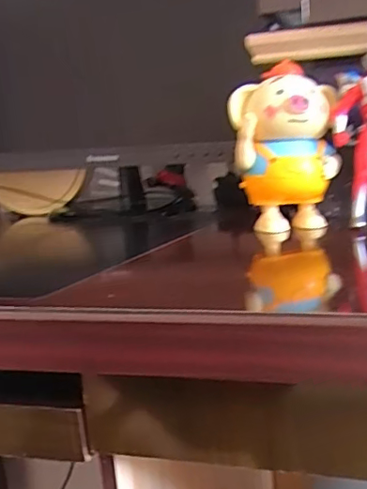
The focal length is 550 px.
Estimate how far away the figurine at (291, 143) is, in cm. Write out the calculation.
Opposite edges: (281, 62), (302, 241)
Actual span ≈ 17.6 cm
Span in pixels = √((302 − 281)² + (241 − 62)²) = 180 px
Depth = focal length × actual span / span in pixels = 550 × 17.6 / 180 = 53.8 cm
